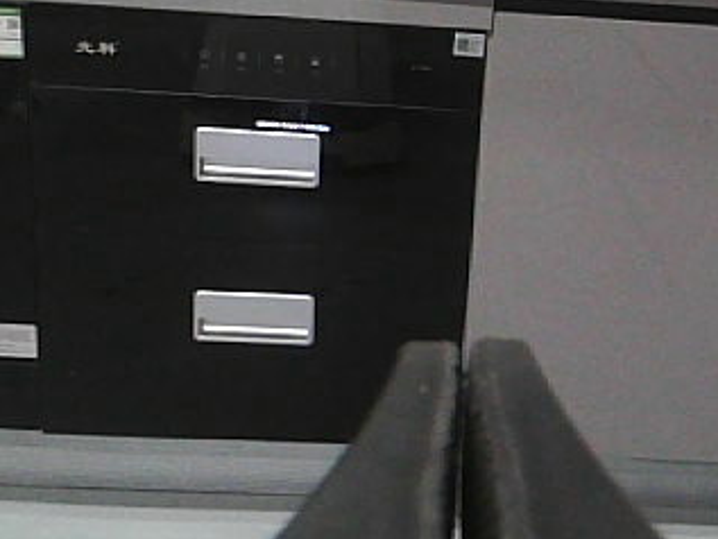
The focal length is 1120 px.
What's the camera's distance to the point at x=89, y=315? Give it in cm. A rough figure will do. 162 centimetres
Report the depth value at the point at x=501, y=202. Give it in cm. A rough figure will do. 151 centimetres
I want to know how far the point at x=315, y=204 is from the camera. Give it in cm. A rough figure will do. 153 centimetres
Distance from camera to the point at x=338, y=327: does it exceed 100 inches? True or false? false
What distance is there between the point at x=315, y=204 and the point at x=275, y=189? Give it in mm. 59 millimetres
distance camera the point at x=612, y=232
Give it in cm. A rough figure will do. 152 centimetres
